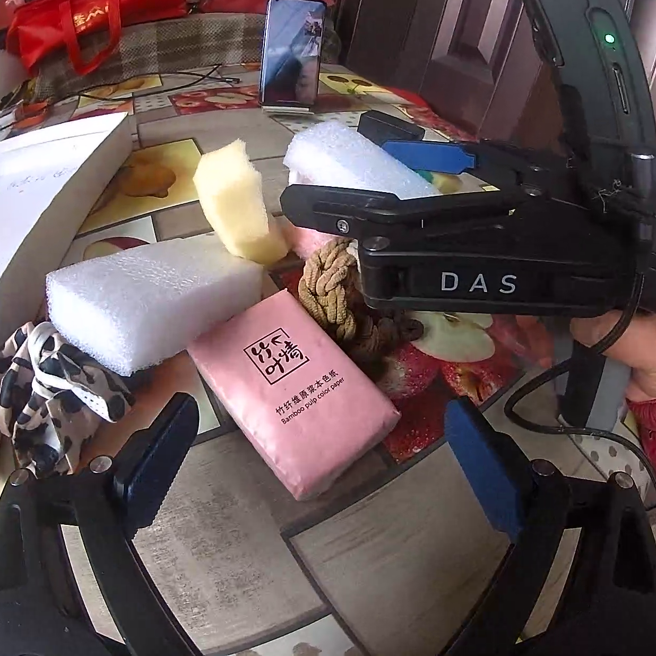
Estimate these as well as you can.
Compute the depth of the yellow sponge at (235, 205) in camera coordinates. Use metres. 0.128 m.
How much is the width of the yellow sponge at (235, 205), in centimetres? 2.5 cm.
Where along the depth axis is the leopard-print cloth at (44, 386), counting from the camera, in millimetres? 86 mm.
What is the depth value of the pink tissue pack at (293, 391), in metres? 0.110 m.
